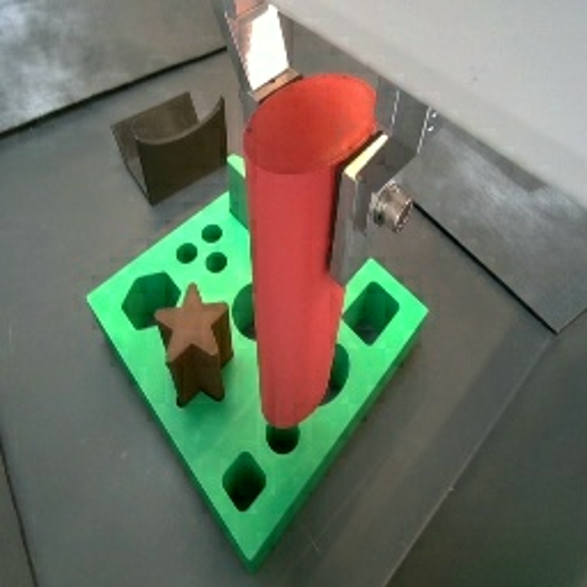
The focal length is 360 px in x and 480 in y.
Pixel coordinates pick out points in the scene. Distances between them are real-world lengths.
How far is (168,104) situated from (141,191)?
4.51 inches

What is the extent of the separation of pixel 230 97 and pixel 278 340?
0.507m

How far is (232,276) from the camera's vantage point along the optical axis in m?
0.352

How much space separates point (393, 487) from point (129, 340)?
249 mm

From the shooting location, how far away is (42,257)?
41.7 cm

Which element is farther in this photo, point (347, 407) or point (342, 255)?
point (347, 407)

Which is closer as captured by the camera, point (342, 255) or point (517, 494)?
point (342, 255)

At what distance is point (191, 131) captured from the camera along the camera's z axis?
0.451 m

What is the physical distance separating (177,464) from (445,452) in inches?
9.56

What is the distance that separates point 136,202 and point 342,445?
1.138 ft

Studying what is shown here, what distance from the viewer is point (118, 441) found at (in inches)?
12.62

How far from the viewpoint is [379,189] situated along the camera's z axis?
0.119 meters

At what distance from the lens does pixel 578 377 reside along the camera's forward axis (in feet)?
0.950

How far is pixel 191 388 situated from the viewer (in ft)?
0.920

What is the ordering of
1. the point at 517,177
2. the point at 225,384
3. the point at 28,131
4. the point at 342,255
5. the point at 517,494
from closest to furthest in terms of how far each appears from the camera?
the point at 342,255 → the point at 517,494 → the point at 225,384 → the point at 517,177 → the point at 28,131

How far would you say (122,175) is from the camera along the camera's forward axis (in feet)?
1.621

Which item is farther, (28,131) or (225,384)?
(28,131)

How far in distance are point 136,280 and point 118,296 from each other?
0.068 feet

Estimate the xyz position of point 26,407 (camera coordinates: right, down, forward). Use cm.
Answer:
(-24.2, 7.8, 33.1)

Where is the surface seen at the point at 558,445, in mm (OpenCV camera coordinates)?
(187, 78, 245)

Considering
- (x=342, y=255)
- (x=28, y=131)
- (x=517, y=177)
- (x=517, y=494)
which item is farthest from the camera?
(x=28, y=131)

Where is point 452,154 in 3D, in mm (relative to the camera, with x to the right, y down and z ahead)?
(217, -139, 466)

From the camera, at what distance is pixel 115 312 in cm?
32.5
